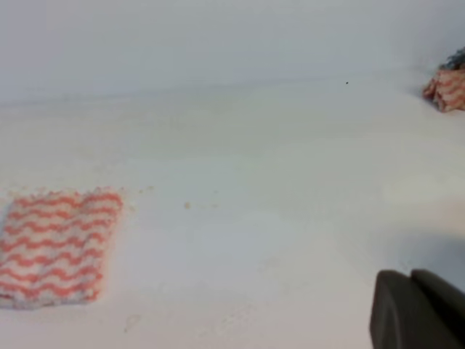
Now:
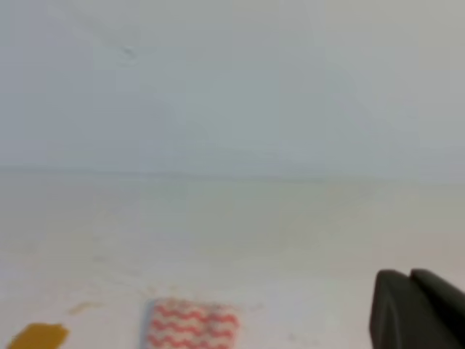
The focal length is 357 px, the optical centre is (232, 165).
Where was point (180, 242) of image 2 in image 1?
[124, 147]
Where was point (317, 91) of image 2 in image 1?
out of view
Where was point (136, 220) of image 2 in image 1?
[74, 135]
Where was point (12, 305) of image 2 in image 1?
out of view
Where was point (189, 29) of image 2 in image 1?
out of view
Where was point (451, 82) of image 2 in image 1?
out of view
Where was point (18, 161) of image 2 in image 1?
out of view
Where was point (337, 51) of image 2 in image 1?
out of view
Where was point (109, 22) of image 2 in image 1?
out of view
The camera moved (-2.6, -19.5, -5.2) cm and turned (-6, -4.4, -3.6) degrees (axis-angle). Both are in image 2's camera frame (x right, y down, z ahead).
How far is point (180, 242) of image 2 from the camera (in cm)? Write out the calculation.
Same point in image 1: (124, 147)
Lens distortion: small
Corrected for the turn = (124, 147) rotated by (6, 4.4, 3.6) degrees = (155, 104)
Disparity in y = 104 − 242 = -138 px
Pixels from centre = 104 − 165 = -61 px
Depth = (focal length × move down − pixels from centre × move ahead) ÷ disparity = (357 × (-19.5) − (-61) × (-5.2)) ÷ (-138) = (-6961.5 − 317.2) ÷ (-138) = -7278.7 ÷ (-138) = 52.7 cm
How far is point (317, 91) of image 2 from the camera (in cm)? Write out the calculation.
Same point in image 1: out of view, so can't triangulate
Estimated depth ≈ 53.2 cm
